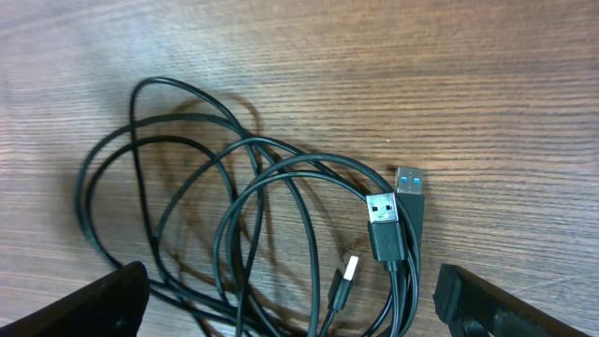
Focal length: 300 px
the small plug at (348, 268) depth (inches) ... 6
distance from camera to pixel (453, 144) (inches) ... 6
viewer distance to pixel (312, 54) (inches) ... 6
pixel (118, 161) depth (inches) ... 8
camera-to-pixel (390, 219) distance (inches) ... 5
proximity winner pixel (150, 155) vs pixel (551, 206) ... pixel (551, 206)
